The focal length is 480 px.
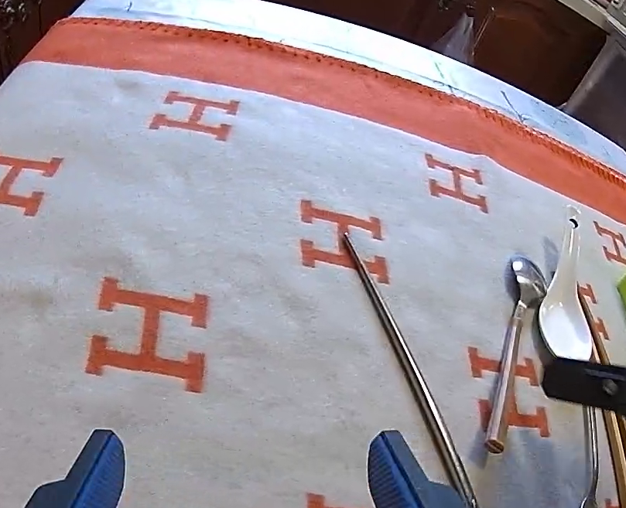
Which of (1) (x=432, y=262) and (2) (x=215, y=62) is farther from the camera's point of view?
(2) (x=215, y=62)

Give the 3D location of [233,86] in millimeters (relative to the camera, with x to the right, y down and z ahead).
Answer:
(-50, -114, 305)

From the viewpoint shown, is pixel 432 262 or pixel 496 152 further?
pixel 496 152

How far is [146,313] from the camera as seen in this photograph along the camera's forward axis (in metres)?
0.183

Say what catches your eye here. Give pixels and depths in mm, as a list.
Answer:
- orange-and-cream H-patterned cloth [164,228]: 213 mm

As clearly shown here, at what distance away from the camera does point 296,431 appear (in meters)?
0.173

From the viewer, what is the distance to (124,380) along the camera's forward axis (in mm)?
163

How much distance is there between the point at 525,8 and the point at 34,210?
1060mm

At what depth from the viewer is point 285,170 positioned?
0.264 meters

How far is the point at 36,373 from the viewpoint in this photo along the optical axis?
15.3 centimetres

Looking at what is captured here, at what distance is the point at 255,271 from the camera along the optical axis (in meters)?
0.214

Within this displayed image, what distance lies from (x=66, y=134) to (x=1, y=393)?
6.01 inches

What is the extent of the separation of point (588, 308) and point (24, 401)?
0.327 metres

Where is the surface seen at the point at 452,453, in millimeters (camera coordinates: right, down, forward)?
(62, 82, 185)

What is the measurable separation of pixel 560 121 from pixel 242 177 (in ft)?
1.404

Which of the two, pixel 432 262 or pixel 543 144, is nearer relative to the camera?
pixel 432 262

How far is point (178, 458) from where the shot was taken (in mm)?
152

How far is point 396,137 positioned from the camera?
1.061 ft
